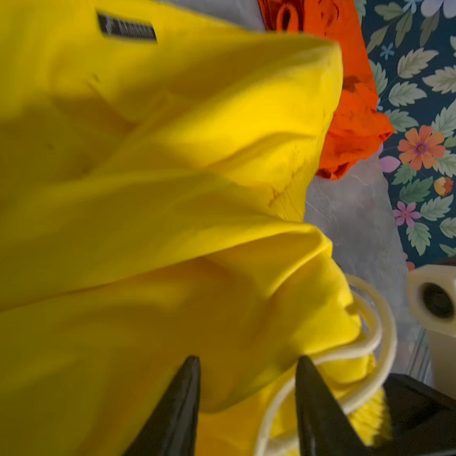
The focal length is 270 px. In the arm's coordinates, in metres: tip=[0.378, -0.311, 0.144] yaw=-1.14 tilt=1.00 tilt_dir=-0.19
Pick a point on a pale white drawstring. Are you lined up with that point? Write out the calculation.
Pale white drawstring: pixel (357, 398)
Going straight down, the gripper lands at: (247, 373)
Gap right in the picture ~ 0.038 m
Gap up in the picture ~ -0.011 m
Picture right, in the arm's axes = (cos(yaw), sin(yaw)) = (cos(-1.14), sin(-1.14)) = (0.418, -0.909)
Picture up, in the arm's axes = (-sin(yaw), cos(yaw)) = (0.909, 0.418)
Move = gap right * picture right + gap up * picture up = 0.038 * (0.418, -0.909) + (-0.011) * (0.909, 0.418) = (0.006, -0.039) m
Goal = tip + move = (0.378, -0.311) + (0.006, -0.039) = (0.384, -0.350) m
Length of the move = sqrt(0.006**2 + (-0.039)**2) = 0.039 m
Lined up (within 0.02 m)? 0.039 >= 0.02, so no
